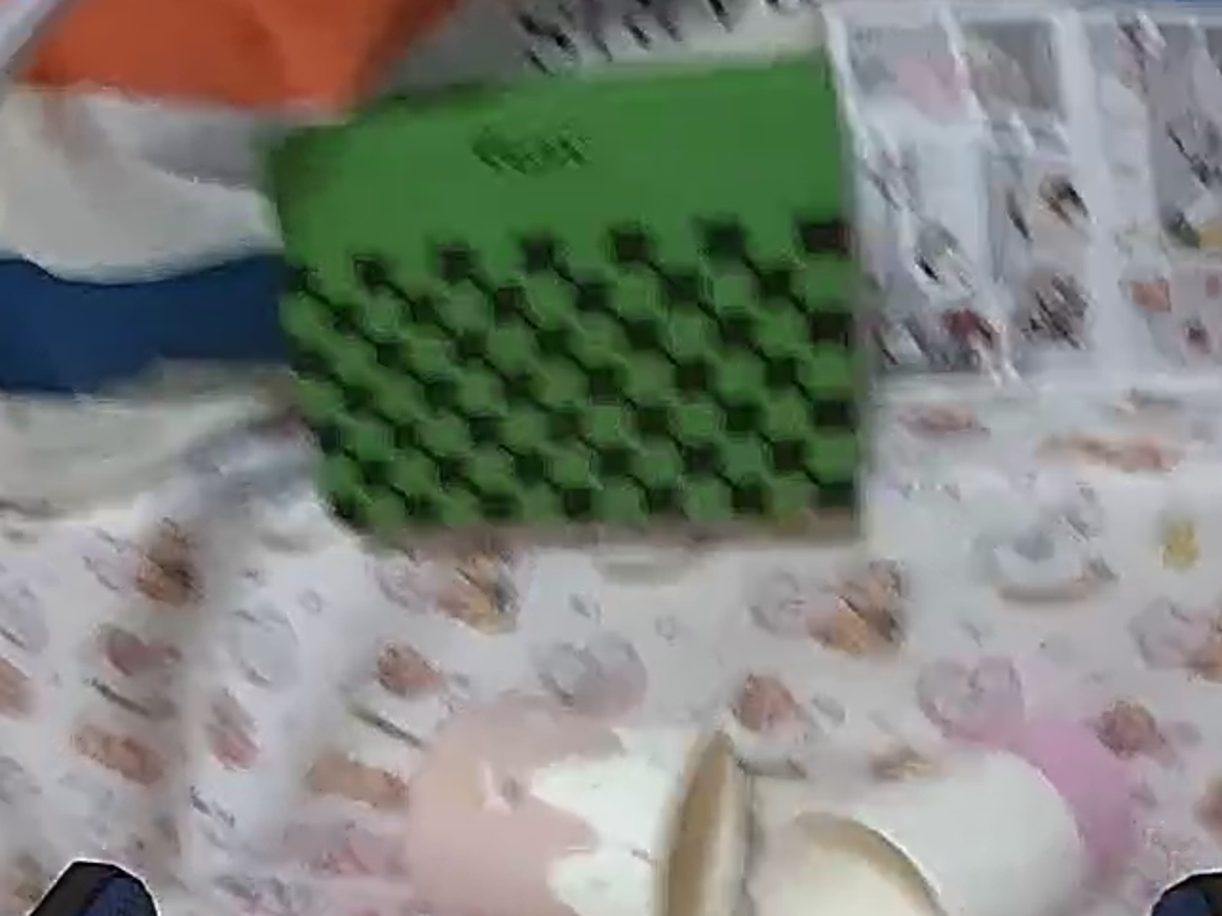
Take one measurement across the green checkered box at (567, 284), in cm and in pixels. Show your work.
True span ≈ 13.6 cm
Edge pixels: (554, 78), (583, 524)
Apparent span = √((583 - 554)² + (524 - 78)²) = 447 px
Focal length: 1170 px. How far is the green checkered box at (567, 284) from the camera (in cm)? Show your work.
Distance from the camera = focal length × true span / apparent span = 1170 × 13.6 / 447 = 35.6 cm
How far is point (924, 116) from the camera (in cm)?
43.0
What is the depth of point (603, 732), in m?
0.364
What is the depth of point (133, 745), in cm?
46.8
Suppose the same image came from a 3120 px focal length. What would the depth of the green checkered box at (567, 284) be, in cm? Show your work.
Distance from the camera = focal length × true span / apparent span = 3120 × 13.6 / 447 = 94.9 cm
